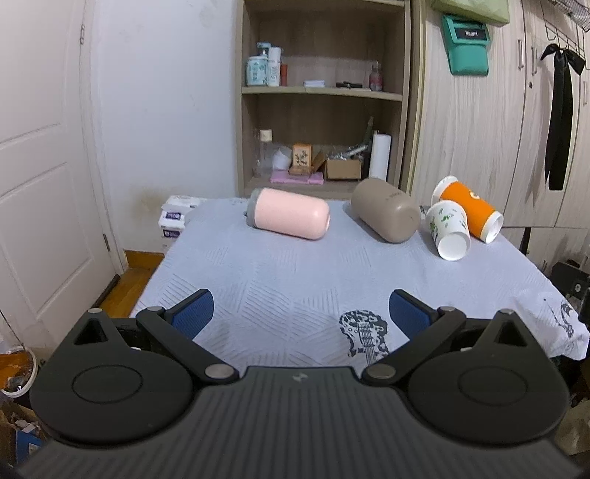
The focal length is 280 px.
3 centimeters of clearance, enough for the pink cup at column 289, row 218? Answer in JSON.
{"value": false}

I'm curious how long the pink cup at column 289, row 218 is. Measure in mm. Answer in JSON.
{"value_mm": 122}

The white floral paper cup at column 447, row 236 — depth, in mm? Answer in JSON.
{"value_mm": 349}

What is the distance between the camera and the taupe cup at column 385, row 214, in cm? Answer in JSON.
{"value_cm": 38.1}

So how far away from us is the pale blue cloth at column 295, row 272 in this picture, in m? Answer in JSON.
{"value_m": 0.333}

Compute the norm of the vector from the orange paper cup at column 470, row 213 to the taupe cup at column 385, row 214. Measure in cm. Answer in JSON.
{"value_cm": 18.5}

